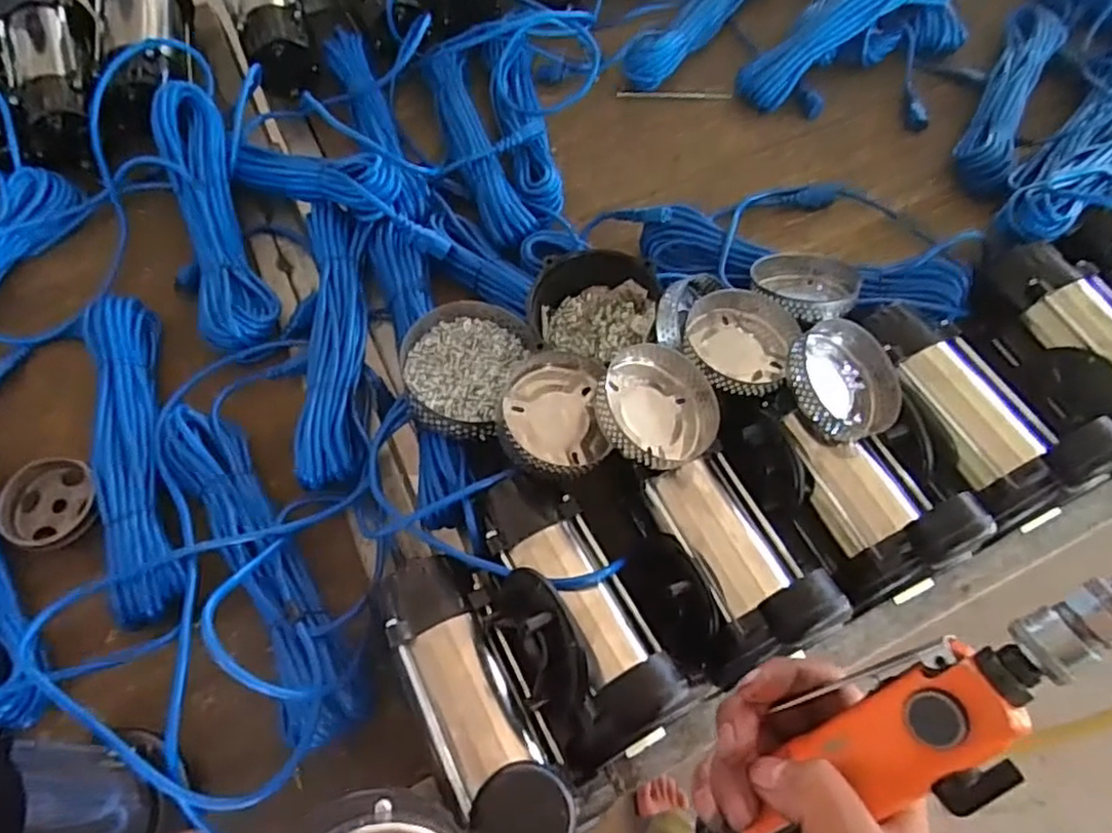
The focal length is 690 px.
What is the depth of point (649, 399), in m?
0.575
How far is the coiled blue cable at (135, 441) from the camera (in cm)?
66.1
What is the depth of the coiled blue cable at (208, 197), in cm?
76.9
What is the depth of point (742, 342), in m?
0.619
